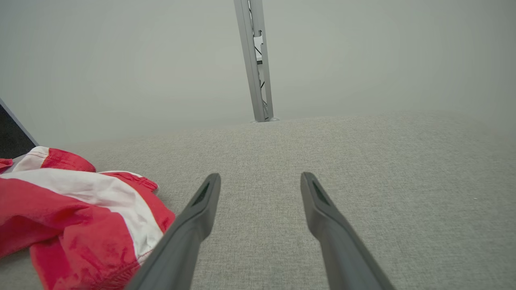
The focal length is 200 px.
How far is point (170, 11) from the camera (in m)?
0.527
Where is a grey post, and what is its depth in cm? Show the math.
Location: (254, 60)
Opposite edges: (244, 61), (267, 58)
Apparent span = sqrt((267 - 244)^2 + (61 - 58)^2) = 23 px
Physical span: about 6.9 cm
Depth = focal length * physical span / apparent span = 200 * 6.9 / 23 = 60.0 cm
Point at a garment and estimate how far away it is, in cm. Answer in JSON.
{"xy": [72, 209], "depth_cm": 16.0}
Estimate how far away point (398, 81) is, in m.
0.578
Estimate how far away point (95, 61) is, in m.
0.617
